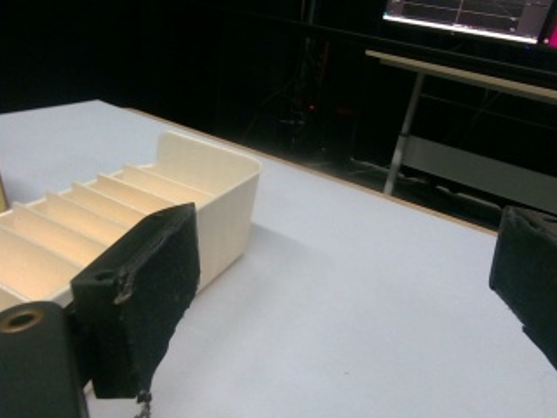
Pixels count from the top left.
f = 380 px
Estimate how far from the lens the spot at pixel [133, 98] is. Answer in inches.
approximately 49.6 inches
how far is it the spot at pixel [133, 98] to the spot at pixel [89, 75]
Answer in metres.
approximately 0.180 metres
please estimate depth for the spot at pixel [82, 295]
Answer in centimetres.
approximately 6.5 centimetres
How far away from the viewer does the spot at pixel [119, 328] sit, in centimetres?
approximately 6.6 centimetres
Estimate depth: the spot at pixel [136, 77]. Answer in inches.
approximately 49.0 inches
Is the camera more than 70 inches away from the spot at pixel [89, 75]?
no
